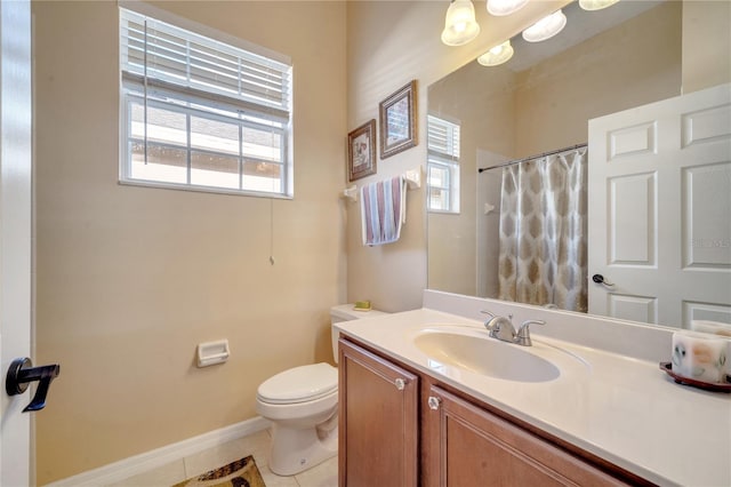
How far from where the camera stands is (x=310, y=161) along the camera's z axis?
2.02m

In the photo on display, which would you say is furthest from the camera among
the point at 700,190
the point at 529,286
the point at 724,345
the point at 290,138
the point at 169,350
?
the point at 290,138

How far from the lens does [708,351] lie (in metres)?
0.63

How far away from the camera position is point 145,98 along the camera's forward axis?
1561 mm

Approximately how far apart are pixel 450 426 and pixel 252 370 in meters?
1.46

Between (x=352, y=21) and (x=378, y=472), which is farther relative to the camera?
(x=352, y=21)

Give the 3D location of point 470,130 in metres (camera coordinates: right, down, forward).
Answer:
(0.49, -0.53, 1.35)

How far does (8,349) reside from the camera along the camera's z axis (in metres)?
0.49

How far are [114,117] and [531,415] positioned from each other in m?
2.08

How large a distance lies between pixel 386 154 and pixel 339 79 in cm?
86

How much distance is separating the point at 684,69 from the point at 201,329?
2238 millimetres

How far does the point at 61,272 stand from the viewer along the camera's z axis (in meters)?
1.33

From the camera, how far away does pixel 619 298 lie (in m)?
0.89

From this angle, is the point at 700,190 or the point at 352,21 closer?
the point at 700,190

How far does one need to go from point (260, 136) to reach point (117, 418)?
1763 mm

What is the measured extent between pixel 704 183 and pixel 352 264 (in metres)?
1.71

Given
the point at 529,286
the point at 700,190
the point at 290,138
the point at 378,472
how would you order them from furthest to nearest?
1. the point at 290,138
2. the point at 529,286
3. the point at 378,472
4. the point at 700,190

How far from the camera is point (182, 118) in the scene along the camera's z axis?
1667mm

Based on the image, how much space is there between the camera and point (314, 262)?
6.65 feet

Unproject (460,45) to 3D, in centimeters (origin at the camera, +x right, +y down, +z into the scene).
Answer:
(44, -92, 133)

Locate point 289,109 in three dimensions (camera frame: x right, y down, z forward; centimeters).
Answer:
(-53, -93, 197)

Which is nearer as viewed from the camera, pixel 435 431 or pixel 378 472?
pixel 435 431

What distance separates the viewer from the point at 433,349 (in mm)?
1094
